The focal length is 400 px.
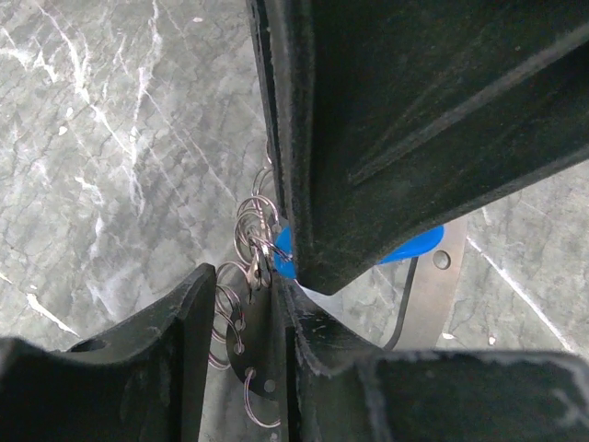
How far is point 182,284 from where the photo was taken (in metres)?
0.117

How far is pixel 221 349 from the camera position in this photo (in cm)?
15.6

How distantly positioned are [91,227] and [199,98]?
0.081 m

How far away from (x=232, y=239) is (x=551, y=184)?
0.147 meters

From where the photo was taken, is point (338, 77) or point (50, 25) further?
point (50, 25)

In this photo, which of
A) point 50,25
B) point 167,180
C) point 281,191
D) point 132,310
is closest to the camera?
point 281,191

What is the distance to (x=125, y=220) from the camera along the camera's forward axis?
0.171 m

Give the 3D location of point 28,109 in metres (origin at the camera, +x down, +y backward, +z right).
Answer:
(-0.056, -0.186, -0.133)

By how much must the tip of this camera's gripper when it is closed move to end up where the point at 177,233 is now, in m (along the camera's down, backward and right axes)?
(-0.013, -0.023, -0.032)

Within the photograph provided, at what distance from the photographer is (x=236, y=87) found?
198 mm

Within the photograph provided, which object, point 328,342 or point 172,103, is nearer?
point 328,342

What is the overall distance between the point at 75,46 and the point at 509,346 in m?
0.250

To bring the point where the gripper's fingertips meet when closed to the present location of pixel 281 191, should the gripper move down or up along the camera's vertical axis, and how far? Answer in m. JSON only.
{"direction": "up", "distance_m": 0.027}

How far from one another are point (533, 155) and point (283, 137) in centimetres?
4.4

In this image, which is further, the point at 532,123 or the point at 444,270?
the point at 444,270

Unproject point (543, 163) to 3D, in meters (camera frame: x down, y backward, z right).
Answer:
(-0.010, -0.073, 0.043)

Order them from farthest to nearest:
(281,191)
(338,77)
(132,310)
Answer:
(132,310) → (281,191) → (338,77)

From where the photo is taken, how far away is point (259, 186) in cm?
18.1

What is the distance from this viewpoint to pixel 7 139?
0.180 m

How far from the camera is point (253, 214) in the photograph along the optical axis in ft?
0.577

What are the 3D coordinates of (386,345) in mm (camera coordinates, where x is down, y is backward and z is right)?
(50, -161, 36)

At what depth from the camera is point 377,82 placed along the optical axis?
66 millimetres

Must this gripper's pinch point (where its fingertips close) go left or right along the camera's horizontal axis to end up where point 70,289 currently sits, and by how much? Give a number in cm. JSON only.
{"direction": "left", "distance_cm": 7.5}

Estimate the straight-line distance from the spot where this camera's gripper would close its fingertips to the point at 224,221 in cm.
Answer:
3.4

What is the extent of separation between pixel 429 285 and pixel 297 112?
0.428ft

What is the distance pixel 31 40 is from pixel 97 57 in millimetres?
40

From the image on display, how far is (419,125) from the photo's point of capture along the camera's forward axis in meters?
0.069
